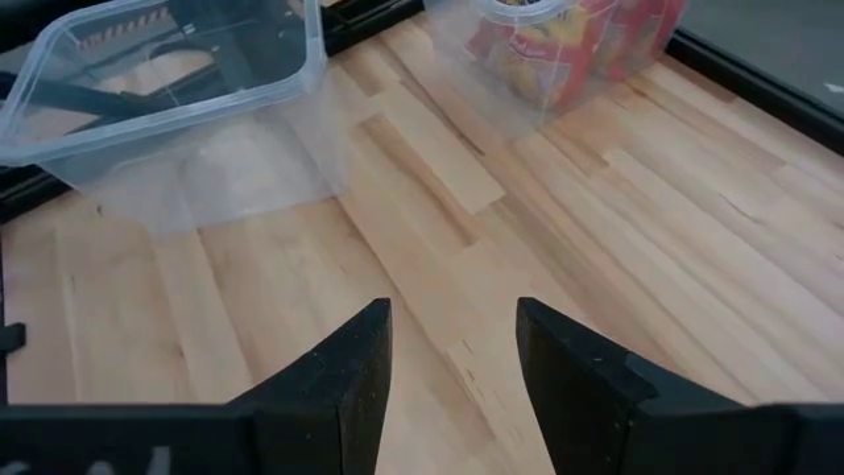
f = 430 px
Give the fingertip-relative position of the bin at (x=532, y=53), gripper frame. Report lengths in inches.
Answer: right 3.2, up 3.0, forward 11.2
